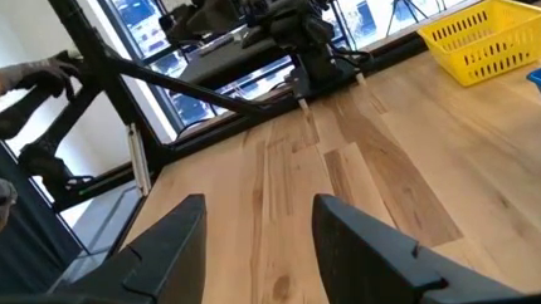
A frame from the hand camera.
Please compare pixel x=369, y=202 and pixel x=1, y=33 and say which is nearer to the camera. Return JSON.
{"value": "pixel x=369, y=202"}
I want to know how far pixel x=141, y=70 is from pixel x=369, y=202. Use centimetres. Return JSON.
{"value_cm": 50.9}
What depth would a depth sensor at the camera report for pixel x=141, y=70? Use centimetres. Return JSON.
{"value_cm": 74.3}
distance camera pixel x=152, y=161
Use centimetres. Return JSON.
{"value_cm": 79.9}
How far from pixel x=1, y=33 is pixel x=152, y=161? Use centimetres. Return JSON.
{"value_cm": 277.5}
Report the depth value at pixel x=383, y=234. Use centimetres. Return JSON.
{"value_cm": 8.4}
From this vantage point, how far off is pixel x=53, y=167? Use centimetres. Return JSON.
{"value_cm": 83.1}
